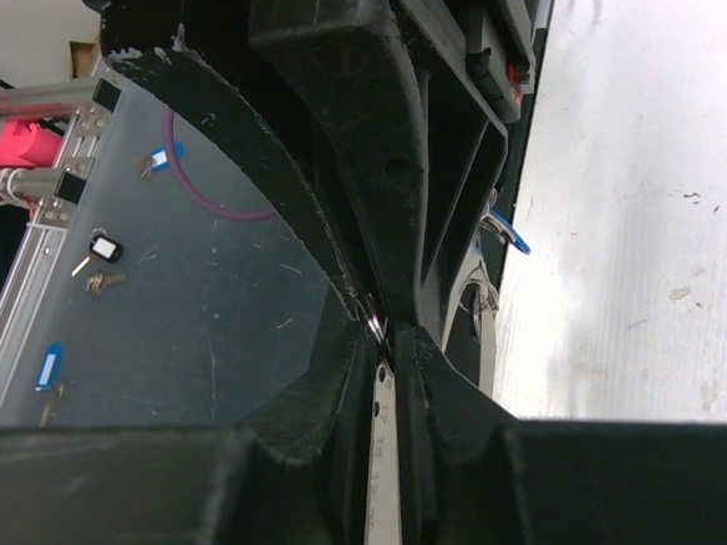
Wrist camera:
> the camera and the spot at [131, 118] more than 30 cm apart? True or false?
True
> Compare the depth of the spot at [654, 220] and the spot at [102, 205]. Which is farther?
The spot at [102, 205]
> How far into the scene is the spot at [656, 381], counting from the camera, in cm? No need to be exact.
29 cm
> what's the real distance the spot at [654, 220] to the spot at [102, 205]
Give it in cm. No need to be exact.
55 cm
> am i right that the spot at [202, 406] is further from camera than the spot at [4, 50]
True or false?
False
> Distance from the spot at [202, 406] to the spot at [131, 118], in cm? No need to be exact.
37 cm
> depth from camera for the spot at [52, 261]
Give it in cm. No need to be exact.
63 cm
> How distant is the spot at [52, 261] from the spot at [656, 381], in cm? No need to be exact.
62 cm
